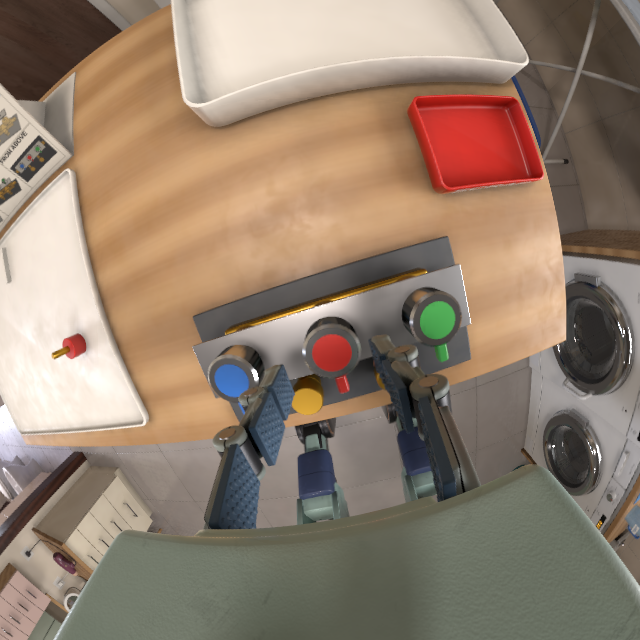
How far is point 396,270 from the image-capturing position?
28.5 cm

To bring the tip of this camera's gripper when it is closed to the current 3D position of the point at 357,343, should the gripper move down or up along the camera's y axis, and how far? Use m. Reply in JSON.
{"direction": "up", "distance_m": 0.020}

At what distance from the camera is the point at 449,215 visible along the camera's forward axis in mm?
276

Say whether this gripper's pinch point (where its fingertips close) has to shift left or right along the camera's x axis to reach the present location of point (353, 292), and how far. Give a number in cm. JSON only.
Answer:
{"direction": "right", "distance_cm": 2.6}

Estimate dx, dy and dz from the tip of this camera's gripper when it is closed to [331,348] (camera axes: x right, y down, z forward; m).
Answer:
(0.002, -0.017, 0.032)

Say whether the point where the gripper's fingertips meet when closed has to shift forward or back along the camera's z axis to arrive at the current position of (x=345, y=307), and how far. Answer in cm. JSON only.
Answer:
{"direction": "forward", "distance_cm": 6.5}

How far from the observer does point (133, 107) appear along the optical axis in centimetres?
24.4

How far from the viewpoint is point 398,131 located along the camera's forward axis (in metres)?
0.26

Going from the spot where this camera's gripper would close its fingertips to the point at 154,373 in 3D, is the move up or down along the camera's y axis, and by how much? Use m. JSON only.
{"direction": "down", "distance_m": 0.035}

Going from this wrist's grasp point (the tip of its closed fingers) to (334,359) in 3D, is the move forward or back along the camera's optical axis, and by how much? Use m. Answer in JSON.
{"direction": "forward", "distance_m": 0.034}

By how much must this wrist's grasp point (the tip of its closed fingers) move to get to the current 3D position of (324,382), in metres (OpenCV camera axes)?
(-0.001, 0.035, 0.151)

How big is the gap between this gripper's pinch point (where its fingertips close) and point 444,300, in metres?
0.10

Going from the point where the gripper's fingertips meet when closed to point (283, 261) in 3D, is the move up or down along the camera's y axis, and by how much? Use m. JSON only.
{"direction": "up", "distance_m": 0.098}

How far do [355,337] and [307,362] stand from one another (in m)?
0.04

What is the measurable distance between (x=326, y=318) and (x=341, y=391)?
5.6cm

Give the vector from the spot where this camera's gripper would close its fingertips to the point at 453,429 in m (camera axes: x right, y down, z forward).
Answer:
(0.039, 0.000, -0.083)

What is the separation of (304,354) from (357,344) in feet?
0.12

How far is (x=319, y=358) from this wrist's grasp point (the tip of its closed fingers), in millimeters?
36

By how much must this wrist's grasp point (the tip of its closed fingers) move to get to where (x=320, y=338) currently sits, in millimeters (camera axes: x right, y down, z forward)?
(-6, -24, 30)

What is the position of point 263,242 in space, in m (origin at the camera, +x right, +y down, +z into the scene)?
(-0.060, -0.082, 0.289)
